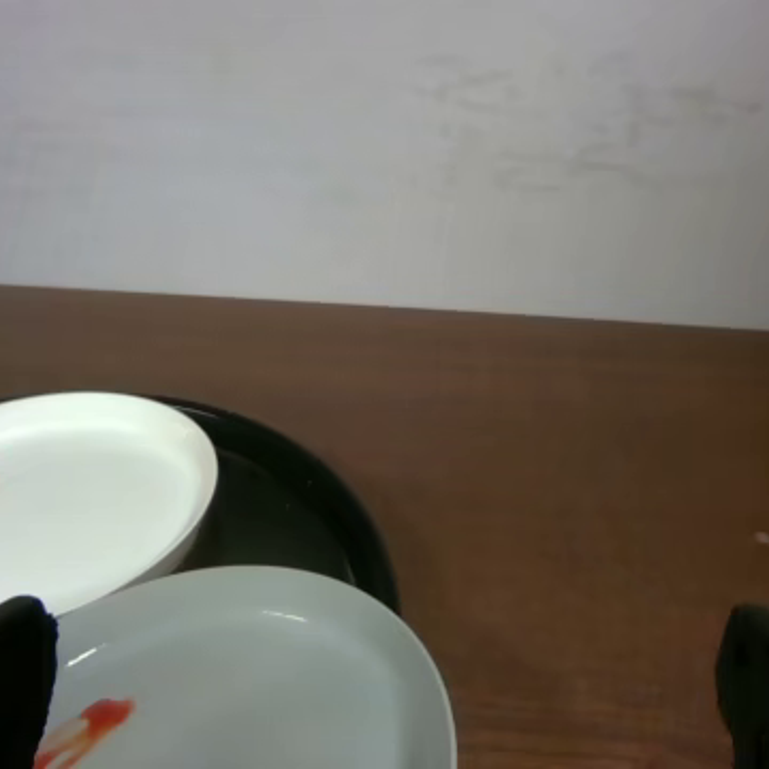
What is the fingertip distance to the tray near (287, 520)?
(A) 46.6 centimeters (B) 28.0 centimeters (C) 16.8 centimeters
B
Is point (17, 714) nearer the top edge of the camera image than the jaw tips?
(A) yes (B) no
B
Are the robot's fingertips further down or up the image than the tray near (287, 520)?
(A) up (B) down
B
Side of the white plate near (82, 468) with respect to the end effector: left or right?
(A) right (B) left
B
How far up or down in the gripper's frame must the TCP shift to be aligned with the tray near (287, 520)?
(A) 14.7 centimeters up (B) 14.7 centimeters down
B
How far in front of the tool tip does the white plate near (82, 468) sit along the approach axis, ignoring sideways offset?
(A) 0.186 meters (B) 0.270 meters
B
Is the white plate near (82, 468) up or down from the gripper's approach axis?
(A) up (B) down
B
